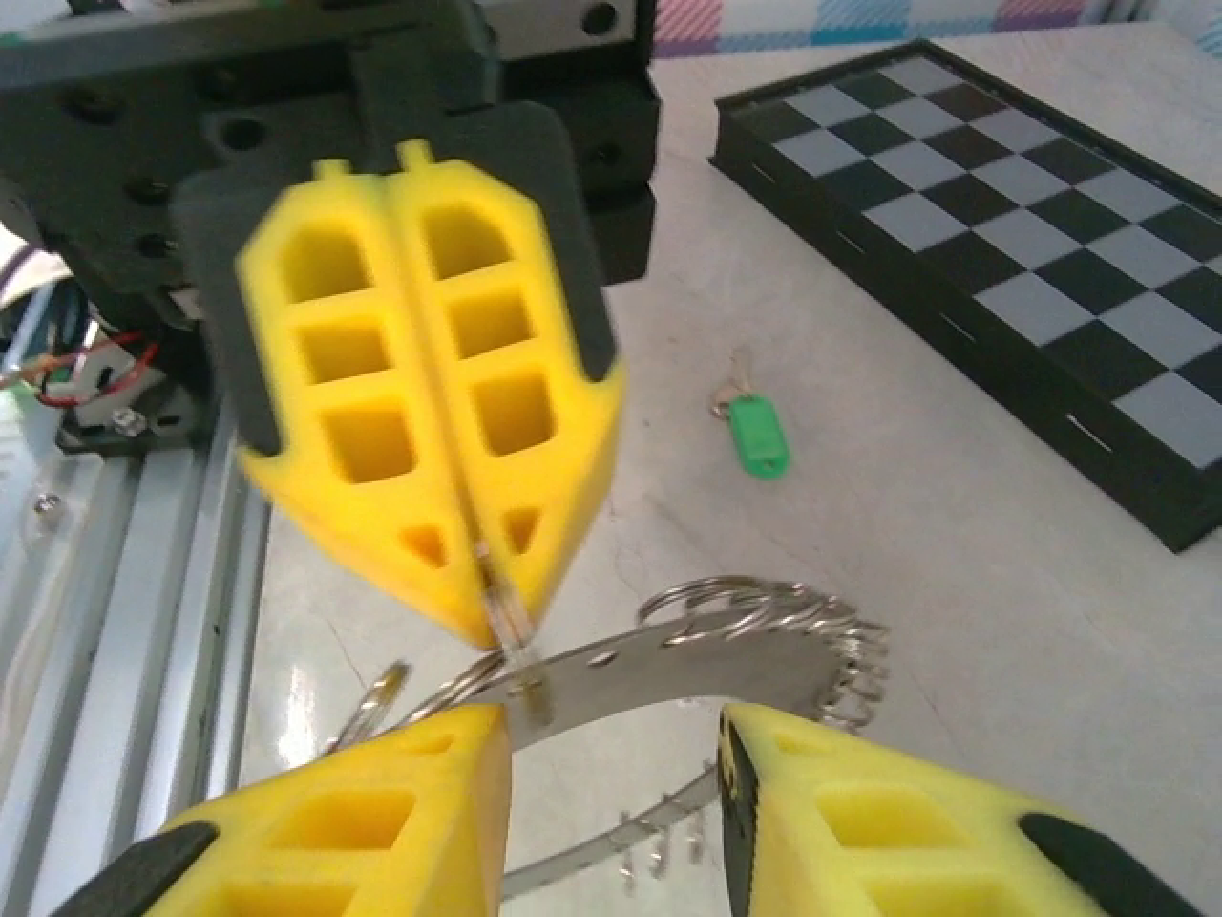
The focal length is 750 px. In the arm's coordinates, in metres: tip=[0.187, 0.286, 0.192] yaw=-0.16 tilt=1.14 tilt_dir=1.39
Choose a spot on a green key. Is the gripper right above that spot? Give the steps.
Green key: at (760, 432)
Spot straight below the gripper: below the image
Offset right in the image ≈ 0.077 m
Offset up in the image ≈ 0.202 m
Image right, in the arm's axes = (cos(yaw), sin(yaw)) = (cos(-0.16), sin(-0.16)) = (0.987, -0.159)
Image up, in the arm's axes = (-sin(yaw), cos(yaw)) = (0.159, 0.987)
Move = offset right × image right + offset up × image up = 0.077 × (0.987, -0.159) + 0.202 × (0.159, 0.987) = (0.108, 0.187) m
Target = tip + move = (0.187, 0.286) + (0.108, 0.187) = (0.295, 0.473) m
Distance to move = √(0.108² + 0.187²) = 0.216 m
Lined up (within 0.02 m)? 0.216 ≥ 0.02, so no
